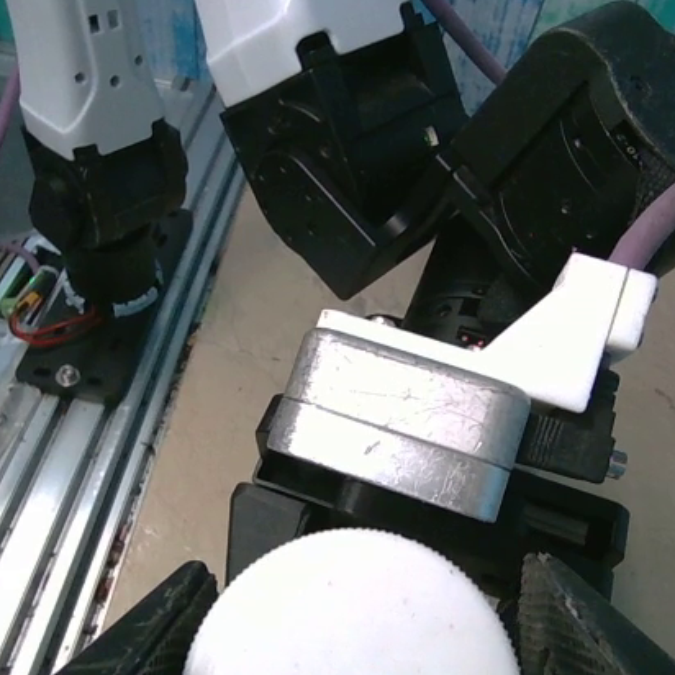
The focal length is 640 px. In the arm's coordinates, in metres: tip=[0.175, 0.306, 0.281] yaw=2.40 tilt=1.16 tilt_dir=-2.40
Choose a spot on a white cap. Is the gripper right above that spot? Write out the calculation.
White cap: at (346, 674)
Going straight down, the gripper lands at: (370, 591)
Gap right in the image ≈ -0.006 m
Gap up in the image ≈ -0.017 m
Image right, in the arm's axes = (cos(yaw), sin(yaw)) = (cos(2.40), sin(2.40)) = (-0.737, 0.675)
Image up, in the arm's axes = (-sin(yaw), cos(yaw)) = (-0.675, -0.737)
Move = gap right · image right + gap up · image up = -0.006 · (-0.737, 0.675) + (-0.017) · (-0.675, -0.737) = (0.016, 0.008) m
Target = tip + move = (0.175, 0.306) + (0.016, 0.008) = (0.191, 0.314) m
Length of the move = √(0.016² + 0.008²) = 0.018 m
Lined up (within 0.02 m)? 0.018 < 0.02, so yes
